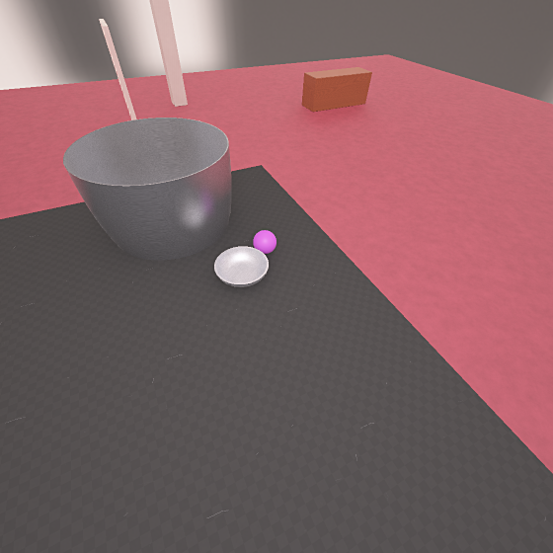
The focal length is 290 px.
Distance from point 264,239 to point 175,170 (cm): 30.1cm
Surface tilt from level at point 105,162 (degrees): 88 deg
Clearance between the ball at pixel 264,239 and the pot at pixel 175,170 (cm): 6.8cm
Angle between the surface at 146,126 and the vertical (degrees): 0 deg
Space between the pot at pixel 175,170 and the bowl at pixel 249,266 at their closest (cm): 4.7cm
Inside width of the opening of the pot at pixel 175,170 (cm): 25.6cm
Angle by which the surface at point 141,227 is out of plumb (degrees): 4 deg
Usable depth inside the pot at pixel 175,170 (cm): 15.2cm
